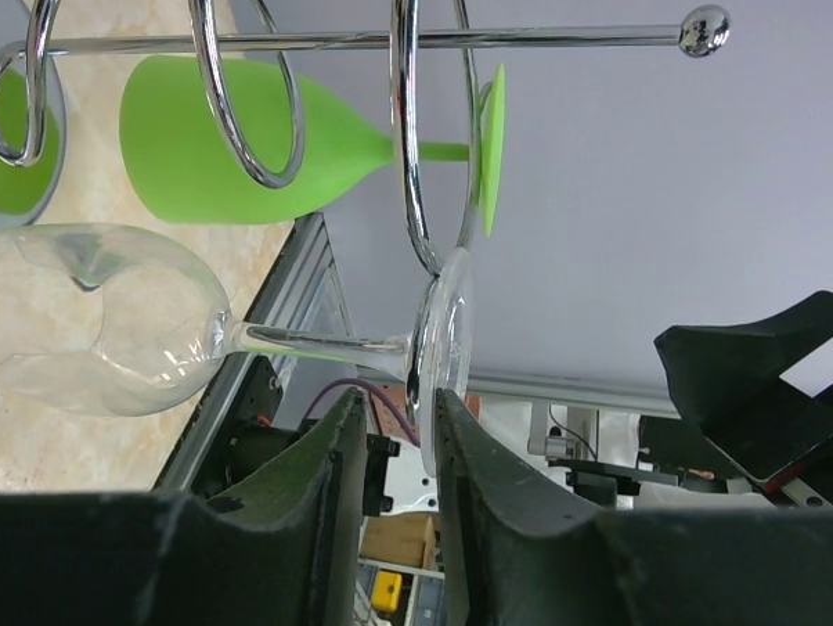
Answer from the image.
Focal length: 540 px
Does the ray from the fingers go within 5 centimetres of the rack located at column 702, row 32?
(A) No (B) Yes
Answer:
A
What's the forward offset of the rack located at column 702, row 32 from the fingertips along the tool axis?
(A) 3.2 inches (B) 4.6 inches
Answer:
A
